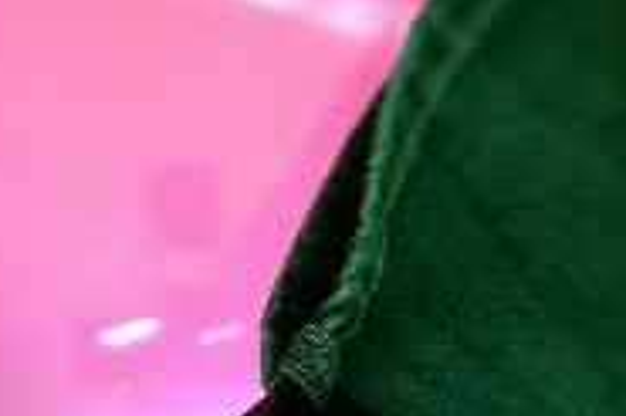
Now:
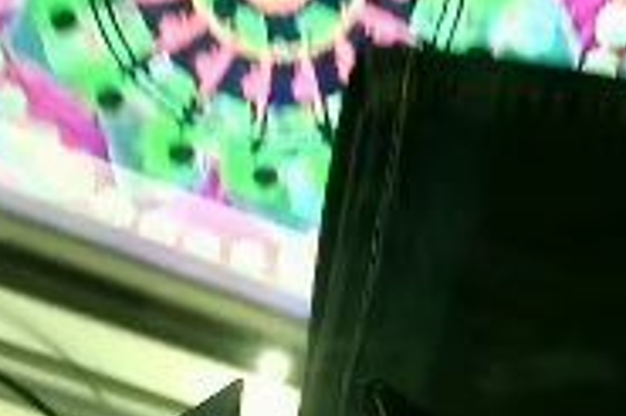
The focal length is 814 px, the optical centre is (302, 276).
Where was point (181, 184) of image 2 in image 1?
out of view
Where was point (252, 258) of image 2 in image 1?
out of view
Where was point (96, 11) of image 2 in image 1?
out of view
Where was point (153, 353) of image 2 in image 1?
out of view
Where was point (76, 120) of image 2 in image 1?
out of view
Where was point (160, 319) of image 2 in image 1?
out of view
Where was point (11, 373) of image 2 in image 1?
out of view
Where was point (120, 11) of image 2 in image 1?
out of view
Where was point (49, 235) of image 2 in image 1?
out of view
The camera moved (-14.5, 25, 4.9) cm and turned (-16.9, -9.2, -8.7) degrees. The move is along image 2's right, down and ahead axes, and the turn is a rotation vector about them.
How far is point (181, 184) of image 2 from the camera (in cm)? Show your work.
Same point in image 1: out of view, so can't triangulate
Depth by eye: about 36.0 cm
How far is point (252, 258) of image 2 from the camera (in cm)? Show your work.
Same point in image 1: out of view, so can't triangulate
Depth by eye: about 37.1 cm
